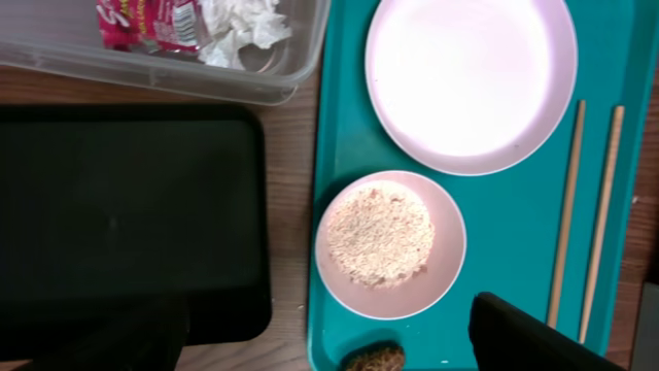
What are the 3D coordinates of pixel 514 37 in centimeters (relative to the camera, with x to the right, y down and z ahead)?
(16.3, -13.2, 29.3)

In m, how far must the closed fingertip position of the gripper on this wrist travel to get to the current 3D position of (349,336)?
0.246

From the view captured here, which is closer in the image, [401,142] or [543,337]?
[543,337]

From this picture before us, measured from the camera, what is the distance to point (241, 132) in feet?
0.921

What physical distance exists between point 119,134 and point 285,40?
0.504ft

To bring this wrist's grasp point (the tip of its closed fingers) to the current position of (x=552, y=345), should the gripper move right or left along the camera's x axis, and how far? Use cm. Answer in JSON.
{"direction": "right", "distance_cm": 4.4}

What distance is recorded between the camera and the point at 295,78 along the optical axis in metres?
0.184

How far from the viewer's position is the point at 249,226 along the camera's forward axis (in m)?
0.291

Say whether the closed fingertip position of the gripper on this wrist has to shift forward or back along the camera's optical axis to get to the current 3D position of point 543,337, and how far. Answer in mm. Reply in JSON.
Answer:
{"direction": "back", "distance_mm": 29}

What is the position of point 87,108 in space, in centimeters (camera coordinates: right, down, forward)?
(-19.3, -6.2, 26.2)

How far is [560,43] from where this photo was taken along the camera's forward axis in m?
0.285

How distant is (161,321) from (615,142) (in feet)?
1.317

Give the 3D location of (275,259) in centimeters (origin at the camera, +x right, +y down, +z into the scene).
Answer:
(-4.9, 6.5, 30.0)

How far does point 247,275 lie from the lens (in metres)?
0.296

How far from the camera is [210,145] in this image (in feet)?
0.915

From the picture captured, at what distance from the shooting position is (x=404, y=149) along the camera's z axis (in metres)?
0.276

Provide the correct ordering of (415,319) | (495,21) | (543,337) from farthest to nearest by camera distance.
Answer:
(415,319) → (495,21) → (543,337)

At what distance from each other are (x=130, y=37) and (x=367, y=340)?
1.012ft

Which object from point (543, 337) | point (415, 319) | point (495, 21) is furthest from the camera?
point (415, 319)

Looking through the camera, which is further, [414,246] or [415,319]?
[415,319]

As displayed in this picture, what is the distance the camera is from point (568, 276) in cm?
33.5

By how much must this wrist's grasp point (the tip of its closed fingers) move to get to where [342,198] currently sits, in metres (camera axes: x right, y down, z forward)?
(0.011, -0.024, 0.186)

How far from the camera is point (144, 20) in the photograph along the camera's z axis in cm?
21.6

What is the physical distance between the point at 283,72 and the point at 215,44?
0.054 metres

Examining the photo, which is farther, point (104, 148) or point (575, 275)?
point (575, 275)

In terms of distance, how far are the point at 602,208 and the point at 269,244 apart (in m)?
0.325

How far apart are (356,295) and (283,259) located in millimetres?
72
